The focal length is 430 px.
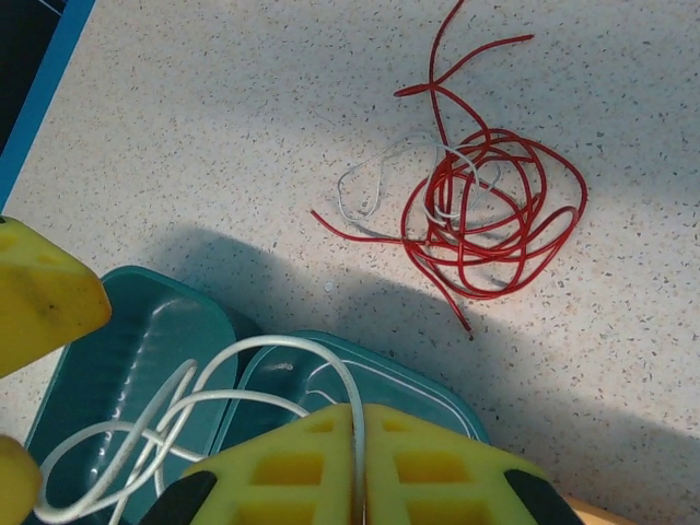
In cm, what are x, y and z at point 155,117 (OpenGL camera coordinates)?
(-20.8, 15.9, -45.2)

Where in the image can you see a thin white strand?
(366, 181)

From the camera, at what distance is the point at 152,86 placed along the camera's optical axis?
0.464 m

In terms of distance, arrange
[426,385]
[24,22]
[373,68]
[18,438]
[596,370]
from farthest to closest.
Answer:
[24,22] → [18,438] → [373,68] → [596,370] → [426,385]

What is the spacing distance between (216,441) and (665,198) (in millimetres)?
324

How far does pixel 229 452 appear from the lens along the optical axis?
0.226 feet

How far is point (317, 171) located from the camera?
36.4cm

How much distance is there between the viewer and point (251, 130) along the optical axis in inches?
15.75

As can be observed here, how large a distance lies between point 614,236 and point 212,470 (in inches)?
11.24

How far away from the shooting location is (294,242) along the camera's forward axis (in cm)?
35.9

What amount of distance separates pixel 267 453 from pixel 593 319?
0.258 meters

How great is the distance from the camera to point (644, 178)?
272 millimetres

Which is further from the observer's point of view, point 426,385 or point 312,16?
point 312,16

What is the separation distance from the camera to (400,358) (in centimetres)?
30.8

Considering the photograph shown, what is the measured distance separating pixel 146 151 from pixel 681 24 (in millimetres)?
467

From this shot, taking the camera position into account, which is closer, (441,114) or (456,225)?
(456,225)

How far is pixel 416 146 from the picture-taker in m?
0.335

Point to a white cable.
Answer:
(275, 341)

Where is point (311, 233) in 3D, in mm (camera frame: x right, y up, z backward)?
(-33, 28, -355)
